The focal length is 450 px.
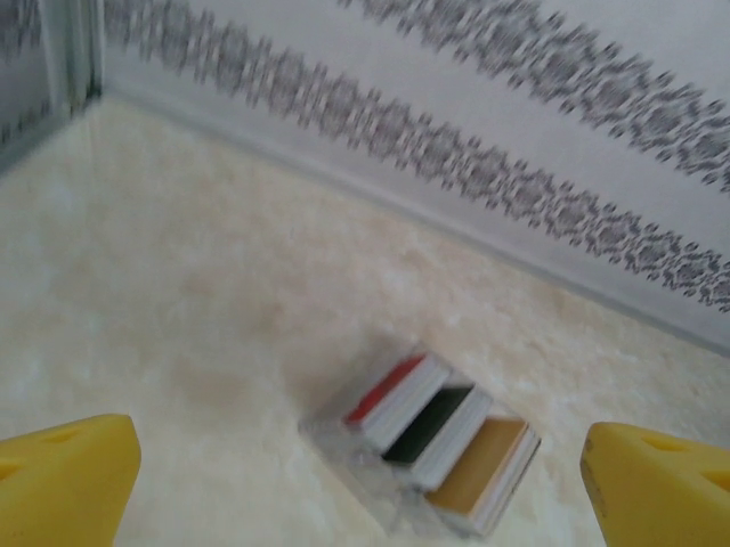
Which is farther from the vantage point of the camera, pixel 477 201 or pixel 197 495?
pixel 477 201

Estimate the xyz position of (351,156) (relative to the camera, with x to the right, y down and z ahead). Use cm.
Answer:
(-0.6, -14.0, 52.0)

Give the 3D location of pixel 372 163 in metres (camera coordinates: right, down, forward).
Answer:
(0.017, -0.132, 0.523)

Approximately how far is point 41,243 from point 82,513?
332 mm

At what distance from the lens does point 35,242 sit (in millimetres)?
338

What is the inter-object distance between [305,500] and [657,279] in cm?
52.7

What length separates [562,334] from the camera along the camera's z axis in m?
0.501

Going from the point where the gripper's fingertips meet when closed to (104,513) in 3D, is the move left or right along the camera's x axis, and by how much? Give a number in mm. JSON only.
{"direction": "left", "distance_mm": 48}

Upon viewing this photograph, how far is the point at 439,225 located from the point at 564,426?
0.844 feet

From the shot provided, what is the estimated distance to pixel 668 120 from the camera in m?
0.440

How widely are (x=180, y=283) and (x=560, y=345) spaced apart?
1.281ft

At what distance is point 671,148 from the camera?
459mm

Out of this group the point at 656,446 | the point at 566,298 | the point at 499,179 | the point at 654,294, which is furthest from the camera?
the point at 654,294

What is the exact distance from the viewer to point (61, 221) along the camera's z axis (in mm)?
356

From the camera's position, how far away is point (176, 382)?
1.019ft

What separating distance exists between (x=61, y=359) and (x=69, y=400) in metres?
0.030

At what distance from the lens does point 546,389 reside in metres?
0.438

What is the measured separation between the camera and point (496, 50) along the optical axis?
1.379ft

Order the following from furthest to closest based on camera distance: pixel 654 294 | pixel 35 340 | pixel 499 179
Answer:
pixel 654 294 → pixel 499 179 → pixel 35 340

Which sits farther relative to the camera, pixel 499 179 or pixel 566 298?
pixel 566 298

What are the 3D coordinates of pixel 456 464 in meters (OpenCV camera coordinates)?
(0.064, 0.121, 0.288)

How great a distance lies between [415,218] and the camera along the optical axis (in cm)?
53.5

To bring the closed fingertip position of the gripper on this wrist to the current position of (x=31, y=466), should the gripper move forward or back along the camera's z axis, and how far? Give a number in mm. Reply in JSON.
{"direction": "back", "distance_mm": 25}

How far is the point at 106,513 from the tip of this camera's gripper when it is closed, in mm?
50

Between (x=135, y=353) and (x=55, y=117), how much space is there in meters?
0.288

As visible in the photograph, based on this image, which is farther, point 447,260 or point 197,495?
point 447,260

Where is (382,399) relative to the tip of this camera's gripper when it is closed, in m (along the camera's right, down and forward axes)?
(0.016, 0.047, 0.204)
